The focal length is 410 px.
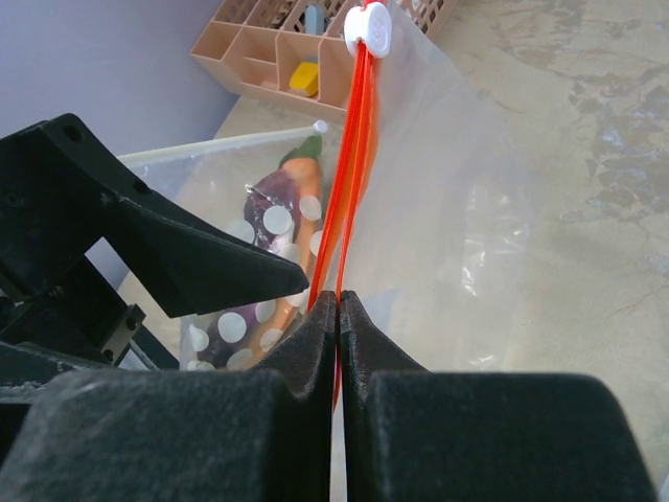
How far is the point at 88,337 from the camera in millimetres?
178

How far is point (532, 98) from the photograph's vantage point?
17.66 inches

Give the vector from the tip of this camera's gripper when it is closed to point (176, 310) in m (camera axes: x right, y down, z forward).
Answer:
(-0.079, 0.010, 0.047)

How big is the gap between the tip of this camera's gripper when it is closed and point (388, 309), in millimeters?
304

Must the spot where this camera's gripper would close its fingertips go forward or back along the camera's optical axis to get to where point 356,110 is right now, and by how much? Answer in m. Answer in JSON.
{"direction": "back", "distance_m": 0.021}

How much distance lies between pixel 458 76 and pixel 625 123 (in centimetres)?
19.2

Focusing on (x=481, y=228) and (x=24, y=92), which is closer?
(x=481, y=228)

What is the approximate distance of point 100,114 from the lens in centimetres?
57.4

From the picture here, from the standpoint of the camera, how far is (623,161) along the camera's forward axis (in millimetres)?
387

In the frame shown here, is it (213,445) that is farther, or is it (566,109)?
(566,109)

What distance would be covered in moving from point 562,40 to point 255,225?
0.40 m

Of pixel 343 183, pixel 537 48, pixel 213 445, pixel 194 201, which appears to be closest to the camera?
pixel 213 445

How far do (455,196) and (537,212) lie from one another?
88mm

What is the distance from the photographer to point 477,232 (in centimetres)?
43.0

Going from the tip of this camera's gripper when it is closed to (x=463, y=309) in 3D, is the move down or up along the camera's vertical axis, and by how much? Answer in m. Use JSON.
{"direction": "down", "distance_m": 0.037}

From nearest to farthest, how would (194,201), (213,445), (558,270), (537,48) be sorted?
(213,445), (558,270), (194,201), (537,48)

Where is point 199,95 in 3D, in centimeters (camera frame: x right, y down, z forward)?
(-23.4, -26.4, 67.1)

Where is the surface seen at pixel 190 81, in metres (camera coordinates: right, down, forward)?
(-0.241, -0.280, 0.651)

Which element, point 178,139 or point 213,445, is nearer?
point 213,445

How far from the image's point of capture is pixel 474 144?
1.516 ft

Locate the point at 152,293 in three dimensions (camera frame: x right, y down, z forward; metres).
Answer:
(-0.090, 0.017, 0.193)

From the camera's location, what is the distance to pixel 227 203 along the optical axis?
0.43m

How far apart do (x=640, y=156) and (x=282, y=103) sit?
0.45 metres

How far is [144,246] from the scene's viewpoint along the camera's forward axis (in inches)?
6.93

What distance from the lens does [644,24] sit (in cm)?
42.1

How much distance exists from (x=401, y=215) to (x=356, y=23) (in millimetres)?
358

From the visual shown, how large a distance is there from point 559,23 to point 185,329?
53.1 centimetres
